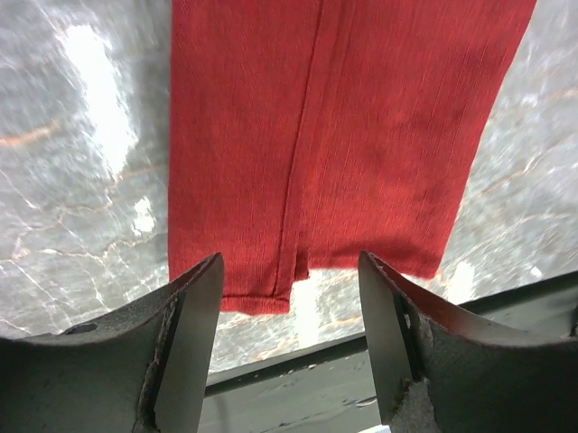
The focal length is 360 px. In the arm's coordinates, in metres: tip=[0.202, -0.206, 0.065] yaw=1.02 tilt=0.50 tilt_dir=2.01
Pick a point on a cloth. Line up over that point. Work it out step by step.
Cloth: pixel (328, 117)
Going straight down, the gripper lands at: (263, 209)
Error right in the image ≈ 0.036 m
Error up in the image ≈ 0.049 m
Image right, in the arm's axes = (cos(yaw), sin(yaw)) = (cos(1.02), sin(1.02)) = (0.523, 0.852)
Image up, in the arm's axes = (-sin(yaw), cos(yaw)) = (-0.852, 0.523)
Move = error right × image right + error up × image up = 0.036 × (0.523, 0.852) + 0.049 × (-0.852, 0.523) = (-0.023, 0.056) m
Goal = tip + move = (0.202, -0.206) + (-0.023, 0.056) = (0.179, -0.150) m
Length of the move = √((-0.023)² + 0.056²) = 0.061 m
Lined up before the move (within 0.02 m)? 0.061 ≥ 0.02, so no
